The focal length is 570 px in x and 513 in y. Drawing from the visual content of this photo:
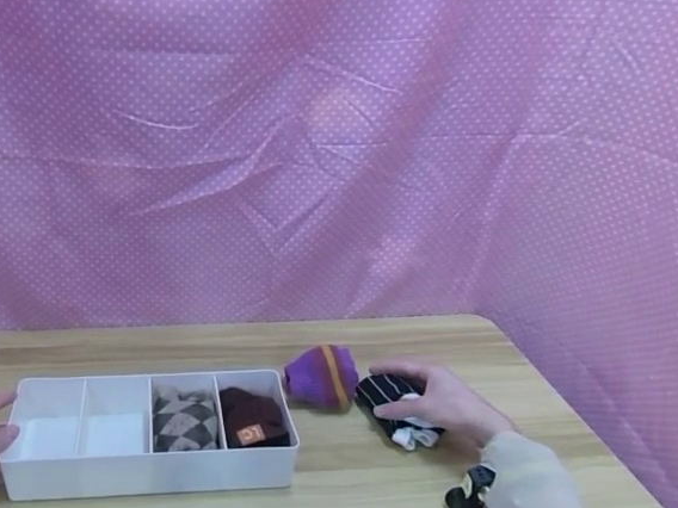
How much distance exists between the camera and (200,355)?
2.423ft

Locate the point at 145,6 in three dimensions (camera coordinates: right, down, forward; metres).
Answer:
(-0.193, -0.281, 0.549)

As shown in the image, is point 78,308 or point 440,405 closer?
point 440,405

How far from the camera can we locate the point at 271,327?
85.2 cm

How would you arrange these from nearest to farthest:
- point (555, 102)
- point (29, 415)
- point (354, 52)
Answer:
point (29, 415), point (354, 52), point (555, 102)

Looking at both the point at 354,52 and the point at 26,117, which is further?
the point at 354,52

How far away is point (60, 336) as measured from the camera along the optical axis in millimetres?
743

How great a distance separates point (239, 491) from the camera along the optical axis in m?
0.592

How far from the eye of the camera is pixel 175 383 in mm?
636

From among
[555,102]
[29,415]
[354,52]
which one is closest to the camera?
[29,415]

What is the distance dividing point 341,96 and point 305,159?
0.308ft

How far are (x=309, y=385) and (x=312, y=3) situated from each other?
47.5cm

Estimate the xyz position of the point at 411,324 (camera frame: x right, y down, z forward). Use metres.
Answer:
(0.101, 0.115, 0.899)

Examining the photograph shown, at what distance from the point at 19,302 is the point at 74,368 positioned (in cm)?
14.5

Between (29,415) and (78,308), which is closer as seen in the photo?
(29,415)

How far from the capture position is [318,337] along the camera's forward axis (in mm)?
827

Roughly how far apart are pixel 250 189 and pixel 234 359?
24.3 cm

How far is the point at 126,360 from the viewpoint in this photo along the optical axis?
70.4 centimetres

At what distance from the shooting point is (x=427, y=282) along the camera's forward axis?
894 mm

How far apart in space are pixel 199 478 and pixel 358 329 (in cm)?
36.2

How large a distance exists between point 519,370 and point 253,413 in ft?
1.282

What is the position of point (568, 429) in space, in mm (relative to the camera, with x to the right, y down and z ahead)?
(254, 223, 756)

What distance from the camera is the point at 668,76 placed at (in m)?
0.715
